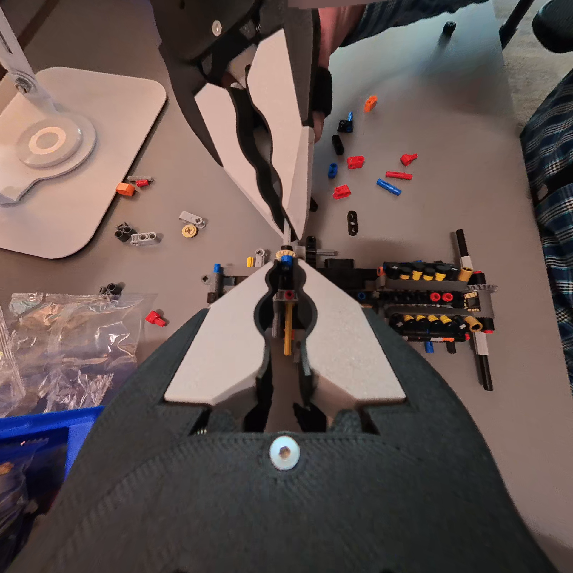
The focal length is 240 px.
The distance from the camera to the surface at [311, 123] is 130 mm.
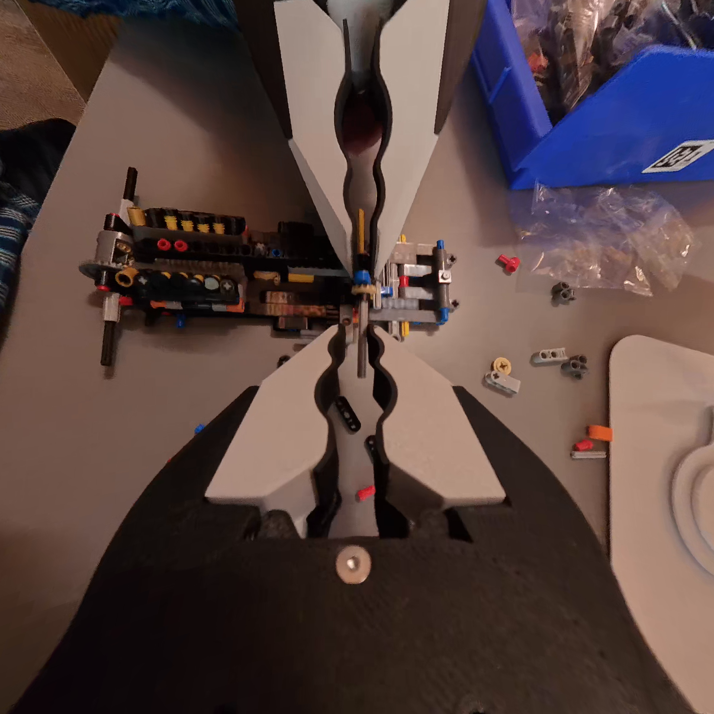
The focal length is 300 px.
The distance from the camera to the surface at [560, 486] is 66 mm.
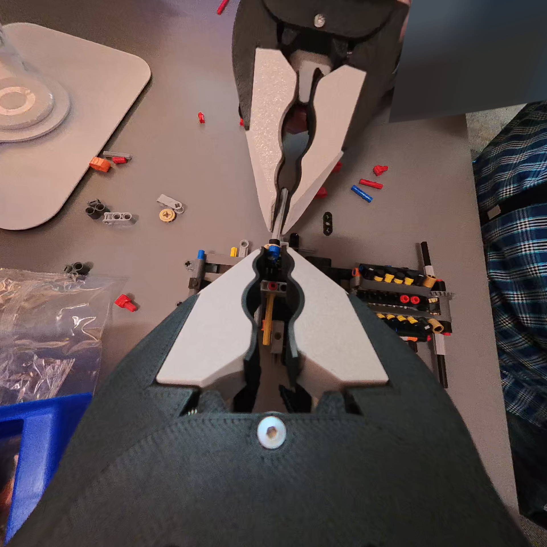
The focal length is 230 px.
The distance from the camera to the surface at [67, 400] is 116 mm.
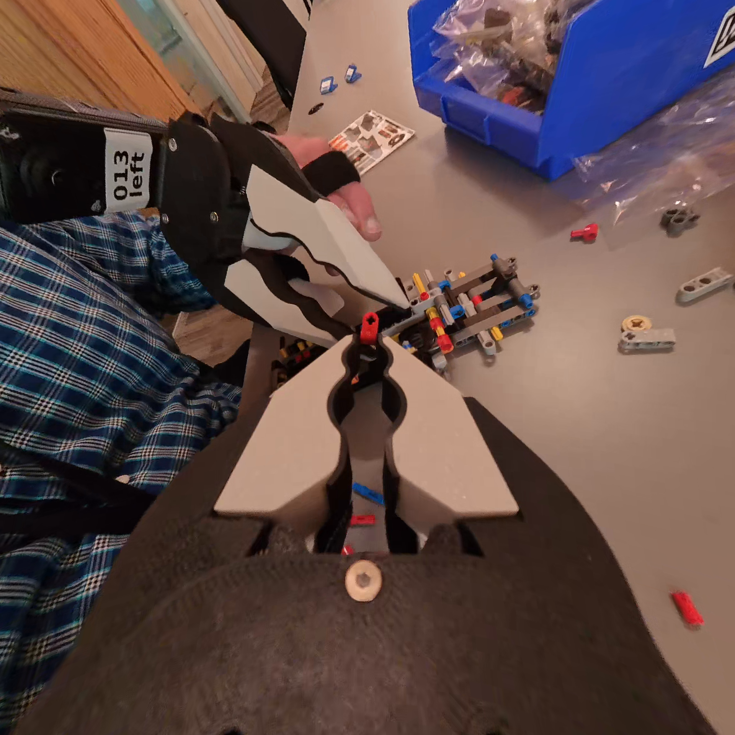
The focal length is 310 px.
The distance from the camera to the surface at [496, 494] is 67 mm.
